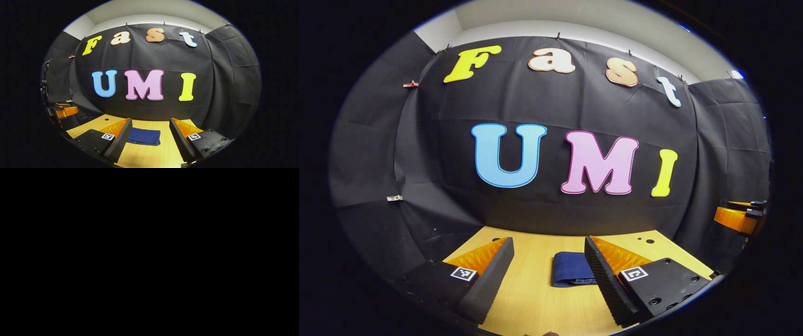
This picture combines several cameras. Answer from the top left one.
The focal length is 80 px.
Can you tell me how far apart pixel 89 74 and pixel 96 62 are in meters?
0.176

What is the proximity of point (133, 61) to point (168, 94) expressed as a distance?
51.1 centimetres

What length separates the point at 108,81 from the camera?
0.703m

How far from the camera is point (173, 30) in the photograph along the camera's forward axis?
2.088 feet

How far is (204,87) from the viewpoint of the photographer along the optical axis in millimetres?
684

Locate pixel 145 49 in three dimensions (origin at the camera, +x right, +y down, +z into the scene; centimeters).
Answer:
(-4.9, -41.5, 67.6)

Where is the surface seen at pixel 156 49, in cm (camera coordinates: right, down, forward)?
(7.1, -41.6, 67.0)

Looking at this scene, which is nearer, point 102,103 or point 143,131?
point 143,131

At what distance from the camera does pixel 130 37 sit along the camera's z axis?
26.28 inches

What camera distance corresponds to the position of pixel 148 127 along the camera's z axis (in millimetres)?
667

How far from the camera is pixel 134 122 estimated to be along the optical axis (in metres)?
0.773

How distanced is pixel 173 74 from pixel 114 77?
599 millimetres

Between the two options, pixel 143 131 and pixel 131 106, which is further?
pixel 131 106

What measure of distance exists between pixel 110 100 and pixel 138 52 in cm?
68.5

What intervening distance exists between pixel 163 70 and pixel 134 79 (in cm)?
28.9

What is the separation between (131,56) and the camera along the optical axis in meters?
0.695

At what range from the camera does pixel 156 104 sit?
2.403ft

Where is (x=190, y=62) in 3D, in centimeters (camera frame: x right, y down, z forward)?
(41.5, -28.2, 66.4)

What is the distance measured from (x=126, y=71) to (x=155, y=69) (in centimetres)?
27.9

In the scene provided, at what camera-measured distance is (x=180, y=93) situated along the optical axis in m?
0.700
